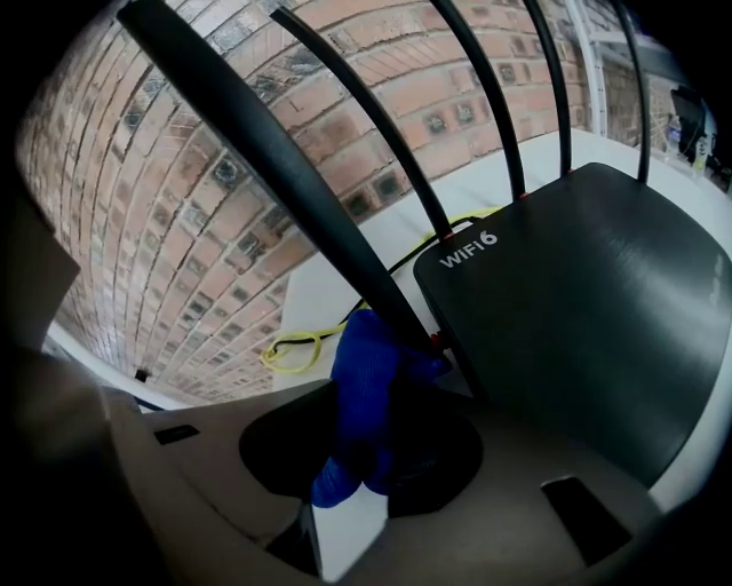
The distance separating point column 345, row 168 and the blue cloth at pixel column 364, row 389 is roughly 303 mm.
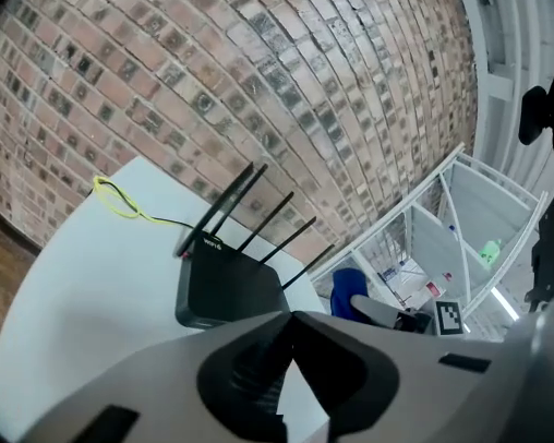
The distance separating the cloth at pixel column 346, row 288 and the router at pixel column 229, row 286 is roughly 202 mm.
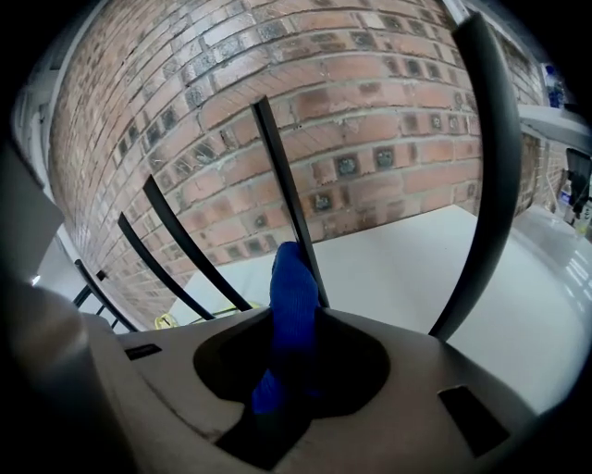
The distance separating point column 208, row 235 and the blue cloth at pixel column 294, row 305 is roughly 347 mm.
